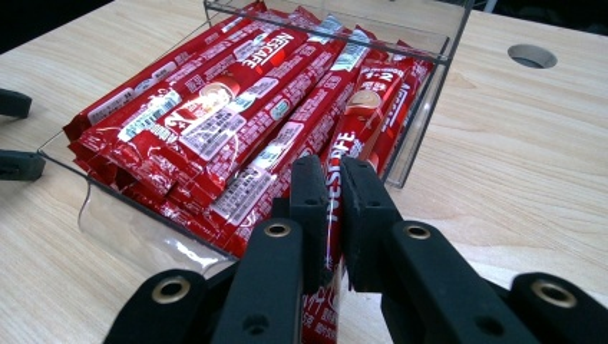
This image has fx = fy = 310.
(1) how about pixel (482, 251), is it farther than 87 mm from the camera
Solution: Yes
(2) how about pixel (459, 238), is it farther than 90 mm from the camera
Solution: Yes
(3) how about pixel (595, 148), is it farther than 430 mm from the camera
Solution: No
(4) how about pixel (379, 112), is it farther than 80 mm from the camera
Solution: Yes
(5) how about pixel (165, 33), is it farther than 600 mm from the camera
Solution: No
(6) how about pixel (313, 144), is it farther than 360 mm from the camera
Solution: No
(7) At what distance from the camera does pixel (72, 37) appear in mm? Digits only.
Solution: 396
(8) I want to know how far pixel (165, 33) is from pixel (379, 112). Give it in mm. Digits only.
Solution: 364
